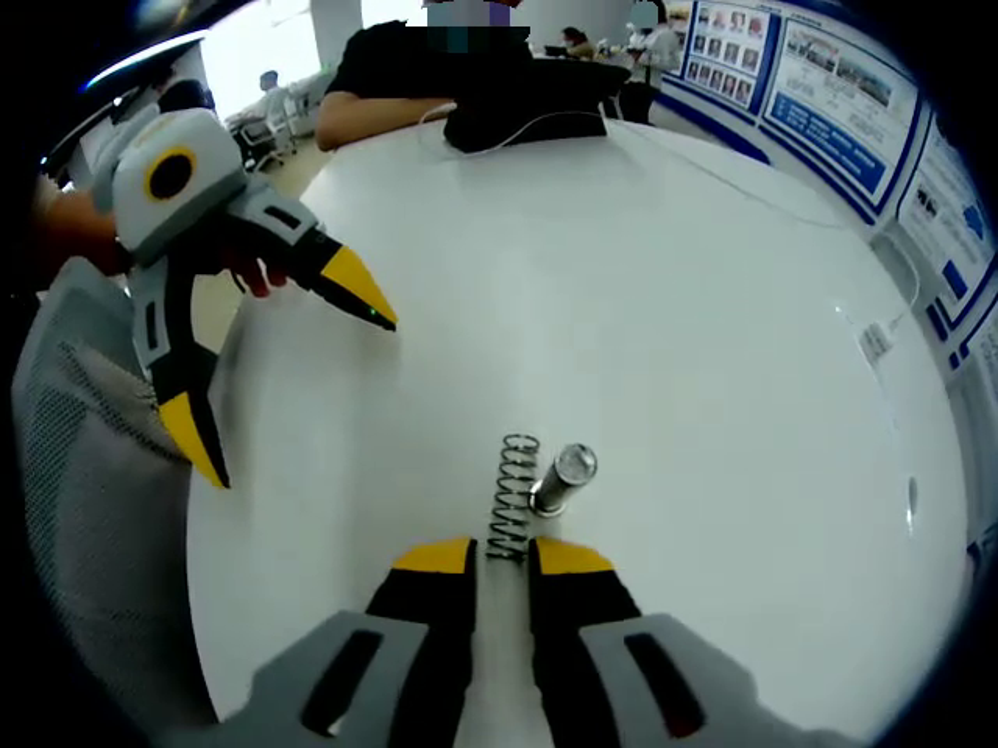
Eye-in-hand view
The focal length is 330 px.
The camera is fourteen centimetres above the table.
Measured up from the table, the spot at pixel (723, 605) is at zero centimetres.
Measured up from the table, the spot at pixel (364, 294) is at three centimetres.
